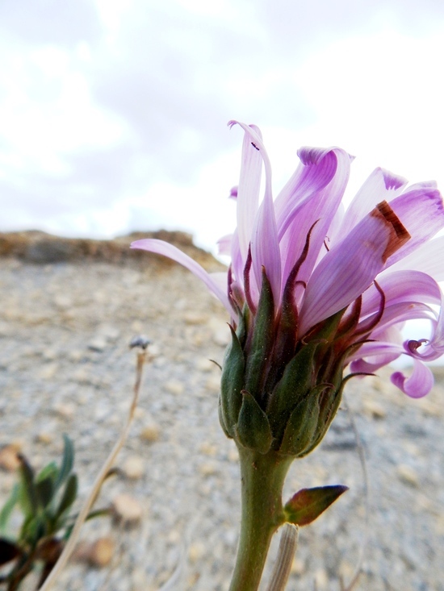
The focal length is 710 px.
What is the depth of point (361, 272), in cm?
7.9
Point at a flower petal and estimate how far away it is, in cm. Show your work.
Location: (264, 221)
Endpoints: (251, 126), (275, 301)
Apparent size = √((275 − 251)² + (301 − 126)²) = 177 px
Physical size ≈ 2.1 cm
Distance = focal length × physical size / apparent size = 710 × 2.1 / 177 = 8.4 cm
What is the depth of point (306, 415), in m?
0.08
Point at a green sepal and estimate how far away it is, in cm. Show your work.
Location: (260, 341)
Endpoints: (253, 394), (263, 268)
Apparent size = √((263 − 253)² + (394 − 268)²) = 126 px
Physical size ≈ 1.5 cm
Distance = focal length × physical size / apparent size = 710 × 1.5 / 126 = 8.5 cm
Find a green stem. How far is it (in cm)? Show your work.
Location: (258, 513)
Endpoints: (247, 590), (270, 451)
Apparent size = √((270 − 247)² + (590 − 451)²) = 141 px
Physical size ≈ 1.7 cm
Distance = focal length × physical size / apparent size = 710 × 1.7 / 141 = 8.6 cm
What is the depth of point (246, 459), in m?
0.09
